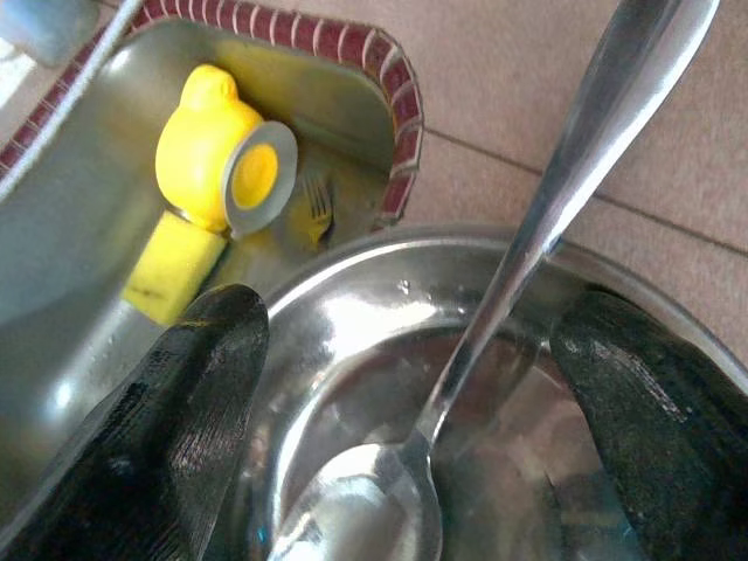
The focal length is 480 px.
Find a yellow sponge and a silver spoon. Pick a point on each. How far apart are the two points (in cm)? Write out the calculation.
Yellow sponge: at (180, 254), depth ≈ 40.3 cm
Silver spoon: at (369, 505), depth ≈ 12.9 cm
Difference in the image plane ≈ 18.6 cm
Depth difference = 40.3 - 12.9 = 27.4 cm
Distance = √(difference in the image plane² + depth difference²) = √(18.6² + 27.4²) = 33.1 cm
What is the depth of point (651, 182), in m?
0.132
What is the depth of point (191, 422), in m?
0.066
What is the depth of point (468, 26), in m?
0.185
